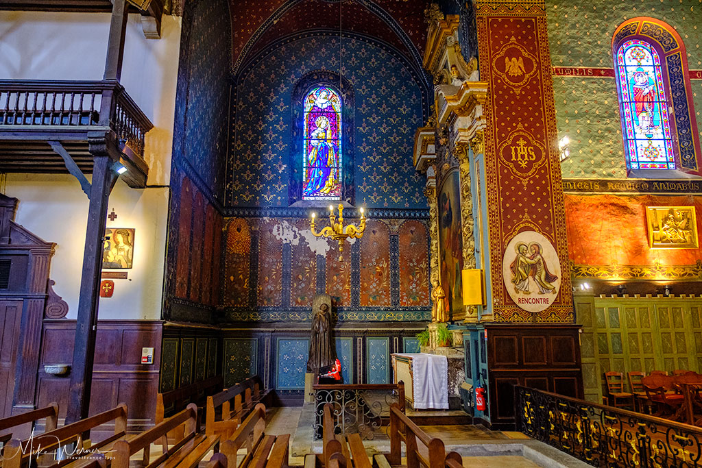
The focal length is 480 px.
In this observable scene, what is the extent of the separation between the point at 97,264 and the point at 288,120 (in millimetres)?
8136

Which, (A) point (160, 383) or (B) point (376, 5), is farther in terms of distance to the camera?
(B) point (376, 5)

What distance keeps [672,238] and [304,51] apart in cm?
1117

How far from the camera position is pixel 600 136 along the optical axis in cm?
1150

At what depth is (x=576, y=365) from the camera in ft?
27.5

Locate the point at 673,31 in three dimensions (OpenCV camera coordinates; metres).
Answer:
(8.19, -5.15, 12.14)

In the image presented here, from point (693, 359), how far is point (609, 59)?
7.32m

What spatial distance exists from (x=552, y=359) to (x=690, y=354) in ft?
15.2

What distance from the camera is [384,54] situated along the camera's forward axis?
14.8 metres

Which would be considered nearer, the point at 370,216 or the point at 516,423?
the point at 516,423

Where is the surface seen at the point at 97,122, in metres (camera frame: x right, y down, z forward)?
(-4.32, -1.90, 8.15)

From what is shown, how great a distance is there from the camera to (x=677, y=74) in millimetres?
12008

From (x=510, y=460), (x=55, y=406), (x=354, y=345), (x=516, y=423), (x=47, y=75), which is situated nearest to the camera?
(x=55, y=406)

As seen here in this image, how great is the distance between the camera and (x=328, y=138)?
14.4m

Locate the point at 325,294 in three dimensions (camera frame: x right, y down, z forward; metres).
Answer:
(-0.69, 1.68, 13.15)

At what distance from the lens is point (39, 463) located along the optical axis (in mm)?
6195

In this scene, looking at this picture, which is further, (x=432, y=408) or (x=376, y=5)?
(x=376, y=5)

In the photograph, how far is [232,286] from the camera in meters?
13.1

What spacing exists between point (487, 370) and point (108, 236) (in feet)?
23.8

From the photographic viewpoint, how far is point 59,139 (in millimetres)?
7602

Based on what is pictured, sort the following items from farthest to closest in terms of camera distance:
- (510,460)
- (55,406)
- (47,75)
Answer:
(47,75) → (510,460) → (55,406)

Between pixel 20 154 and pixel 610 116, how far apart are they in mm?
12591

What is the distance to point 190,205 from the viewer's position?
1037 centimetres
